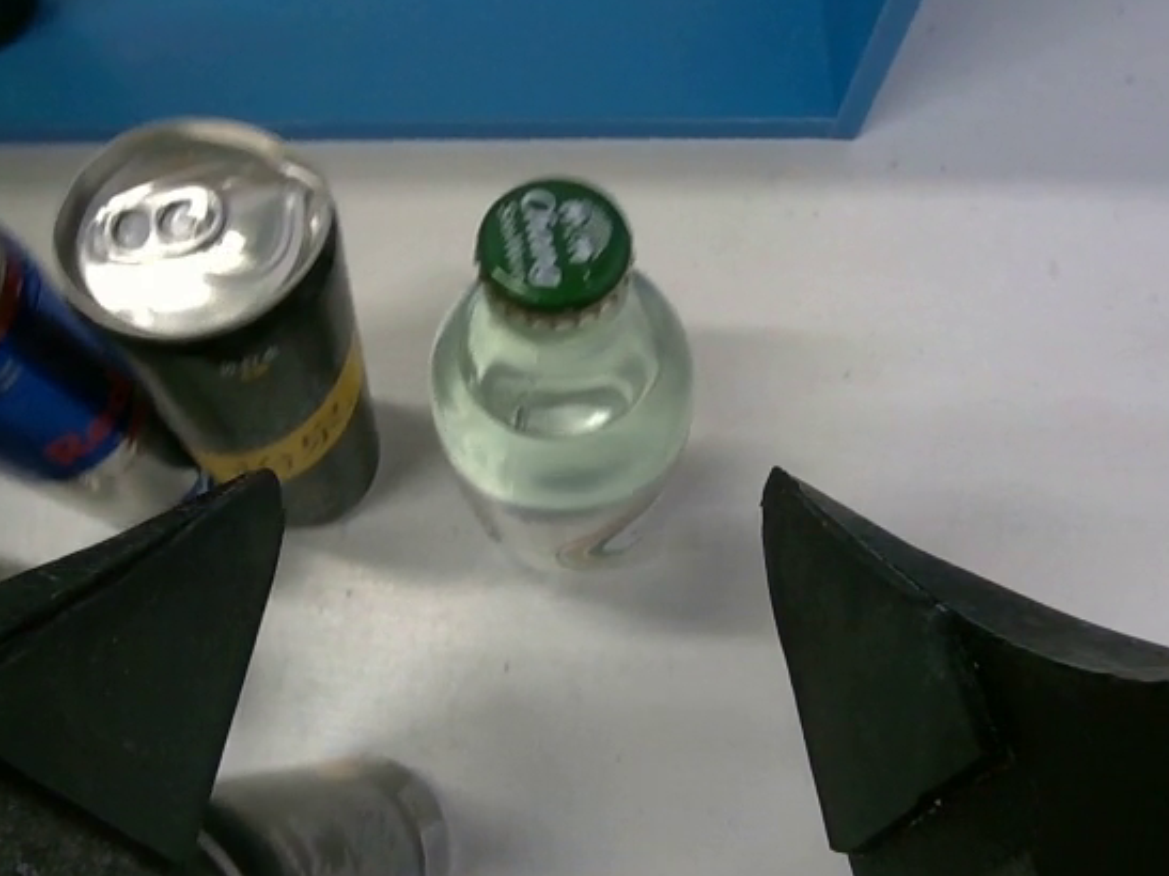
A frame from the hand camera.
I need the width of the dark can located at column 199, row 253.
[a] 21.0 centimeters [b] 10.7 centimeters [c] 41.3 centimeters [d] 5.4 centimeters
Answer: [d] 5.4 centimeters
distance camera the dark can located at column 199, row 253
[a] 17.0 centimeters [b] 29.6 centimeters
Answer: [a] 17.0 centimeters
